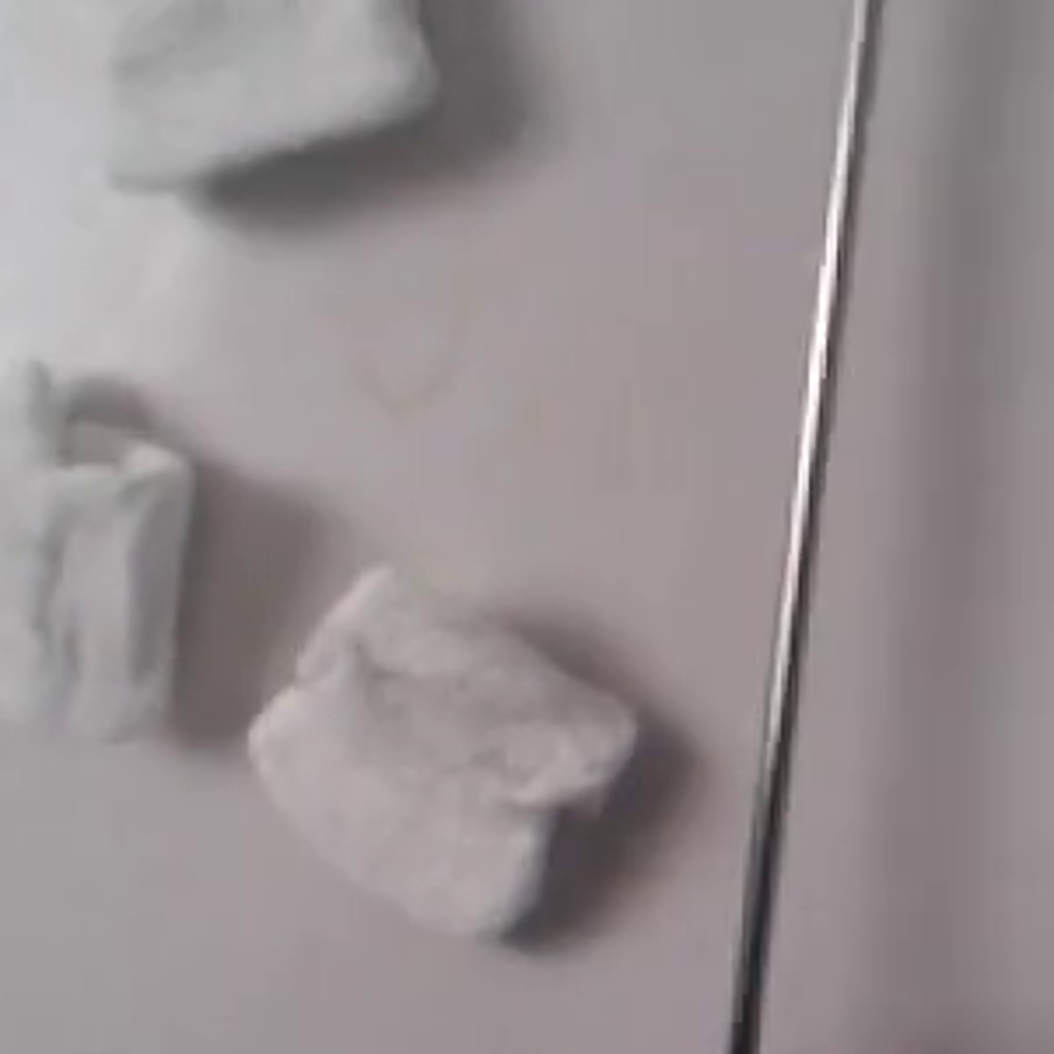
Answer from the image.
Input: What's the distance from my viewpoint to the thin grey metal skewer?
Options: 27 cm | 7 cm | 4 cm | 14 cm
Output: 14 cm
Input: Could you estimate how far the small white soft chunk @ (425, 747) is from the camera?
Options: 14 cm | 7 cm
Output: 14 cm
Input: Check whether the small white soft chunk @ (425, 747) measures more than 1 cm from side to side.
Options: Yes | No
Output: Yes
